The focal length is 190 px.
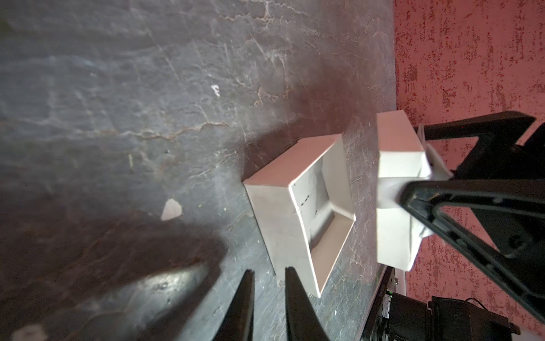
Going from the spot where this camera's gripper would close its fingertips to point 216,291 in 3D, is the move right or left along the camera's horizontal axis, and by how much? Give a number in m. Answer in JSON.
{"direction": "left", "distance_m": 0.028}

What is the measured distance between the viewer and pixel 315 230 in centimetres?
15.0

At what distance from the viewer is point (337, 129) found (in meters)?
0.219

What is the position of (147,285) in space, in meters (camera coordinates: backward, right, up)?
(-0.076, -0.049, -0.043)

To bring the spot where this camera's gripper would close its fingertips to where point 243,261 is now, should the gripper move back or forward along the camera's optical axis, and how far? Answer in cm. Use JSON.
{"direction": "forward", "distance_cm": 1.9}

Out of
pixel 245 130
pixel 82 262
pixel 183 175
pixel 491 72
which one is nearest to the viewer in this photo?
pixel 82 262

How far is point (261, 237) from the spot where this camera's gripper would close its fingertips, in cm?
3.2

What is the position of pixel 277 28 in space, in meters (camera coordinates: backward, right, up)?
(-0.139, 0.005, 0.095)

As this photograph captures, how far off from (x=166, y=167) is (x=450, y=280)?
0.776 meters

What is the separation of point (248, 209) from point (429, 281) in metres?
0.727

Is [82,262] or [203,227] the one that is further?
[203,227]

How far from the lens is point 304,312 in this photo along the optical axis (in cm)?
6.7

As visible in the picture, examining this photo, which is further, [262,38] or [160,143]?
[262,38]

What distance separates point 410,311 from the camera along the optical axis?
0.309 metres

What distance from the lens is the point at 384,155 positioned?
9.3cm

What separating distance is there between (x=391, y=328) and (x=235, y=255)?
0.351m

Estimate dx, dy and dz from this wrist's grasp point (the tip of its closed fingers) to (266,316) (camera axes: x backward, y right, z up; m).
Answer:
(-0.033, -0.003, -0.041)

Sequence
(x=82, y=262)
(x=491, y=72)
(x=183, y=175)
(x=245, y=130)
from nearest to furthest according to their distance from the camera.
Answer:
(x=82, y=262) < (x=183, y=175) < (x=245, y=130) < (x=491, y=72)

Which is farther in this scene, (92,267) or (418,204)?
(418,204)

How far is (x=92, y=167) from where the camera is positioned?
0.064m

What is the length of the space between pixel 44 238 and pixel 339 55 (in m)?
0.267

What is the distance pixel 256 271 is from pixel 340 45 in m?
0.245

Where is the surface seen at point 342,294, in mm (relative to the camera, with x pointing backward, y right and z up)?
(-228, 86, -139)

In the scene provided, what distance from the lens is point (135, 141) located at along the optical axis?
0.074 m

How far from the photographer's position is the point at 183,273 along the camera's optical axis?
8.7 cm

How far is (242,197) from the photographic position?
11.3cm

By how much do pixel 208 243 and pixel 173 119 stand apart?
0.190 ft
